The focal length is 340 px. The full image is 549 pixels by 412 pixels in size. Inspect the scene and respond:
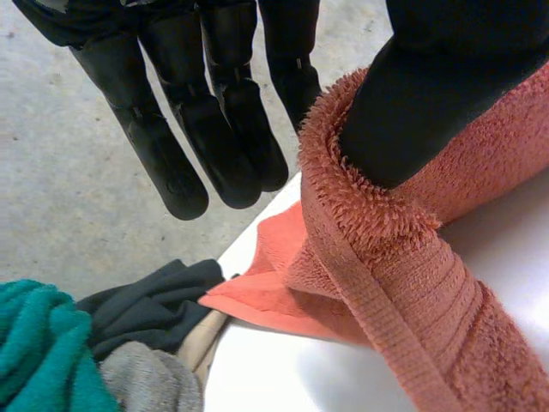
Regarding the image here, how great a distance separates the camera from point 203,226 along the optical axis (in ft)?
2.056

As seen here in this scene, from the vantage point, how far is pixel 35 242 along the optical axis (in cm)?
53.9

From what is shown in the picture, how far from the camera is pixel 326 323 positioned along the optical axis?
0.237 meters

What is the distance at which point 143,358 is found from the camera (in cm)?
28.3

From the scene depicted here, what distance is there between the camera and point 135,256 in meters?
0.589

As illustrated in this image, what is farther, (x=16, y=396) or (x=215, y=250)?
(x=215, y=250)

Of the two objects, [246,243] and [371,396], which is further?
[246,243]

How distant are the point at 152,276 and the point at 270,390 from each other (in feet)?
0.768

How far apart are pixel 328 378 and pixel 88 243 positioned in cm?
50.4

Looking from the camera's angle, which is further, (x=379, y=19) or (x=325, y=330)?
(x=379, y=19)

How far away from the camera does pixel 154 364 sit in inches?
10.92

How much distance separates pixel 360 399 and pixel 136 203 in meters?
0.515

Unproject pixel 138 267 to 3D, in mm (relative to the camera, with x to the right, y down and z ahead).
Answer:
(-241, 103, 590)

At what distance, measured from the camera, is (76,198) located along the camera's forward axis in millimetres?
557

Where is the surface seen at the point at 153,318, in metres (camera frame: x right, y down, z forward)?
(-0.125, 0.112, 0.343)

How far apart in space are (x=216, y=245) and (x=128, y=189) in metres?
0.186

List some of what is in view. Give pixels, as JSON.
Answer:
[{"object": "towel", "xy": [403, 284]}]

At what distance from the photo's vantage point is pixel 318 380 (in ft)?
0.670
